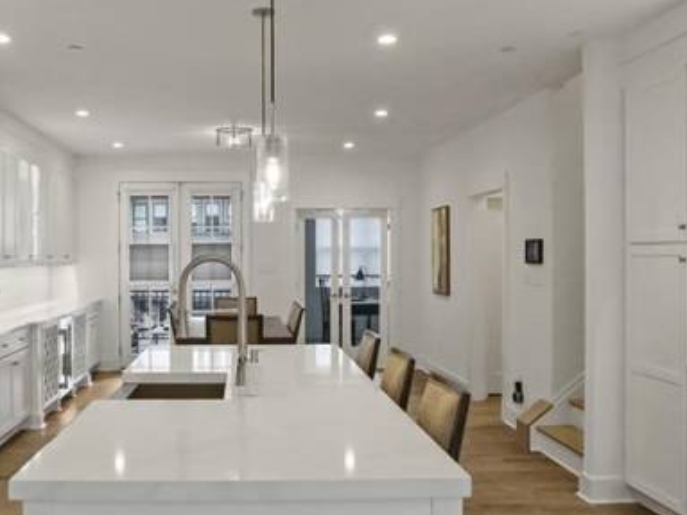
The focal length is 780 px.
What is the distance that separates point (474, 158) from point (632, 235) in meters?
3.24

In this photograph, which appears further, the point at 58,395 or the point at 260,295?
the point at 260,295

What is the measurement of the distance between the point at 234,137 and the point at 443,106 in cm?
178

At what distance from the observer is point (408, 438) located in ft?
6.64

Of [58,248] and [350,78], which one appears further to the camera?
[58,248]

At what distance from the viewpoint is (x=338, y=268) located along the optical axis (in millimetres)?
9257

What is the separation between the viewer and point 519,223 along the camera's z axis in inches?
251

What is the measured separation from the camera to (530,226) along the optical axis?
614 cm

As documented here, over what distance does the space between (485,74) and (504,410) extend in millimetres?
2846

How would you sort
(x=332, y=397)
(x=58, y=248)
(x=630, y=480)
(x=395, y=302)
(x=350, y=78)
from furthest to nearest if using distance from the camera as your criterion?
(x=395, y=302) → (x=58, y=248) → (x=350, y=78) → (x=630, y=480) → (x=332, y=397)

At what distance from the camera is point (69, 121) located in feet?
21.5

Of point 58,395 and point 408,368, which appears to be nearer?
point 408,368

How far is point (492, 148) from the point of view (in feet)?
22.9

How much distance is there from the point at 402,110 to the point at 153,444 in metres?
4.99

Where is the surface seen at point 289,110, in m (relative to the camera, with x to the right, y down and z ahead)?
(-0.45, -1.20, 6.33)

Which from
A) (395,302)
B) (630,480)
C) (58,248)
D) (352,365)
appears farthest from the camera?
(395,302)

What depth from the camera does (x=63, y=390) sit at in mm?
6806

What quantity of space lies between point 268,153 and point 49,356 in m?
4.00

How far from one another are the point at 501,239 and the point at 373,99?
2377 mm

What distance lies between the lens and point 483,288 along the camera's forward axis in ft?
25.0

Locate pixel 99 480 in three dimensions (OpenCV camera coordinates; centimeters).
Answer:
(-51, 46, 158)

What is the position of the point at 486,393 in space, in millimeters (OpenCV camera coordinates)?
(1335, 1294, 7603)

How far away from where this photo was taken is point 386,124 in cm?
715
